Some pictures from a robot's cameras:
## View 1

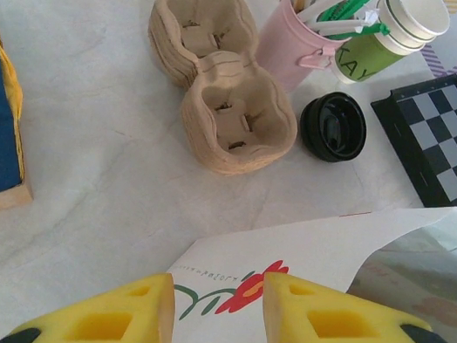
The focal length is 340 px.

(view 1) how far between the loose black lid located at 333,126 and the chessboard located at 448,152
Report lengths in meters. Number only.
0.201
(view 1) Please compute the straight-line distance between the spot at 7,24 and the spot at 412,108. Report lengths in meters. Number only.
0.549
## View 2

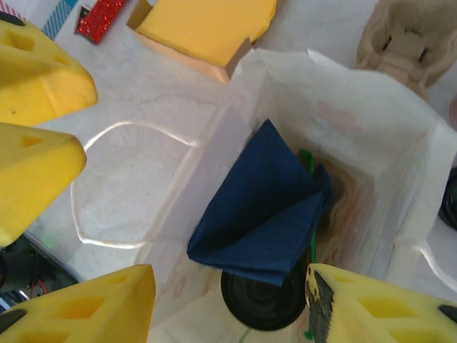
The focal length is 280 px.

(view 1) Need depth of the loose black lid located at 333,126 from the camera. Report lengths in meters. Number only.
0.463
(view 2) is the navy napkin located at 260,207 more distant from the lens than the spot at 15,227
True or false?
true
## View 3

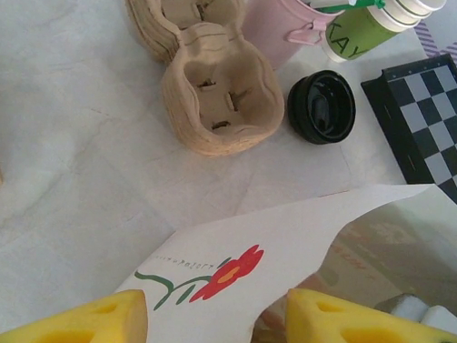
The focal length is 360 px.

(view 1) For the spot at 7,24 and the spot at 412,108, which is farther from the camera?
spot at 412,108
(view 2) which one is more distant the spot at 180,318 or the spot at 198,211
spot at 180,318
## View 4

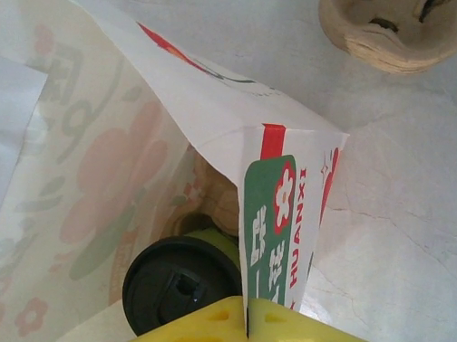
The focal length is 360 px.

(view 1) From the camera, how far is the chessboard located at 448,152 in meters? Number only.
0.521
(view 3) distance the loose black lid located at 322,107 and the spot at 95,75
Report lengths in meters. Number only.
0.277
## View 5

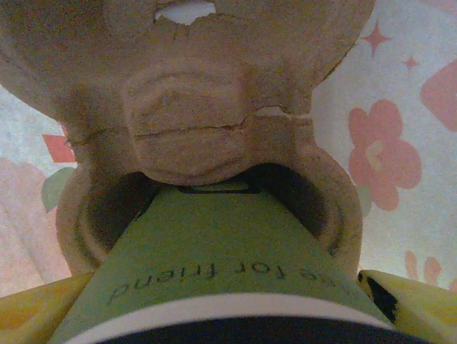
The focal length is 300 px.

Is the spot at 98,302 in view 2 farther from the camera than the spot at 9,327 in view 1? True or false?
false
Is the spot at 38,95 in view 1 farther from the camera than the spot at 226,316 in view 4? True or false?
true
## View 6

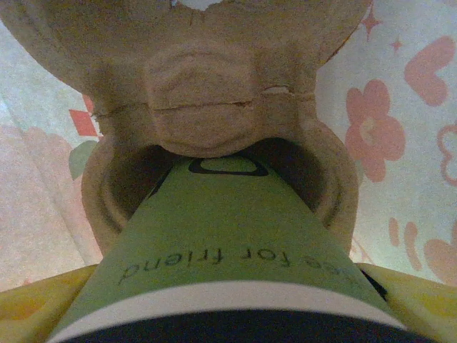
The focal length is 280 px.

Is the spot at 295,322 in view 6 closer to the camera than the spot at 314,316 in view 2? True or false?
true
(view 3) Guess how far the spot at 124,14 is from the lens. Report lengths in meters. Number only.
0.405
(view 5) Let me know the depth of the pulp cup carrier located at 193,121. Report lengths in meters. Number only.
0.079
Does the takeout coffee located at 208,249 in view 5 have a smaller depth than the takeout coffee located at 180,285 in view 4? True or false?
true
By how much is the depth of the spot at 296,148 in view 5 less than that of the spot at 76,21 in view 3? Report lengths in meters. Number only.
0.293
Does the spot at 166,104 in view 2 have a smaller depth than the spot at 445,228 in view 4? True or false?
false
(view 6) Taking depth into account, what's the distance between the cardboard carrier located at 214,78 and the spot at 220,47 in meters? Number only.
0.009
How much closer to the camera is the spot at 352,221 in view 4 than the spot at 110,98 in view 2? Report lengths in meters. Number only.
0.191
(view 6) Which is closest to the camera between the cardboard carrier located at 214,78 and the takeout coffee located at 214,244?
takeout coffee
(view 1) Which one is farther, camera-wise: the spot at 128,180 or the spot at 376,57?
spot at 376,57
